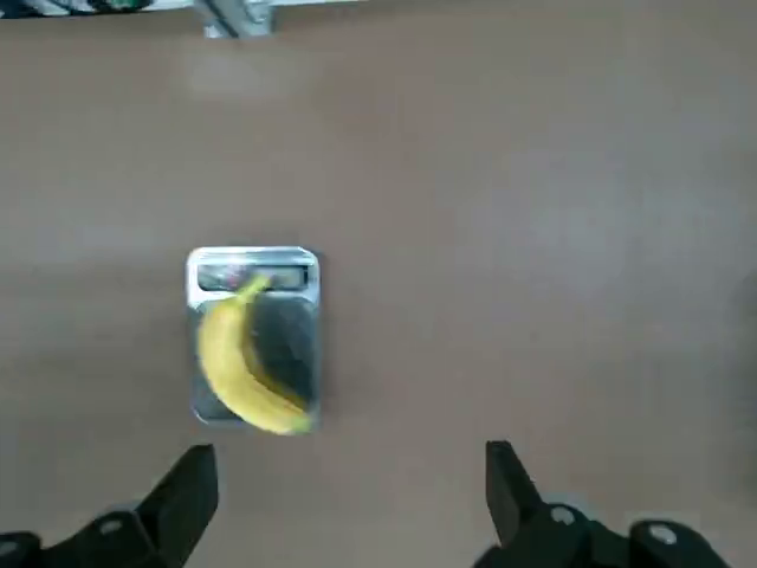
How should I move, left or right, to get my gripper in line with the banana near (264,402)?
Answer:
Left, as far as I can tell.
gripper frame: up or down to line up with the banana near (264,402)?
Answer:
It's down.
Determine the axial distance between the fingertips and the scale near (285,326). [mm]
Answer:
358 mm ahead.
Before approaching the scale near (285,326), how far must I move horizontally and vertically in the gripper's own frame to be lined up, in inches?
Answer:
Move the gripper 3.9 in to the left and 1.3 in down.
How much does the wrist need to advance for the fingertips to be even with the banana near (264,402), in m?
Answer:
I'd say 0.313 m.
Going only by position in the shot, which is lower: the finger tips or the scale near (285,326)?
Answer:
The finger tips are lower in the shot.
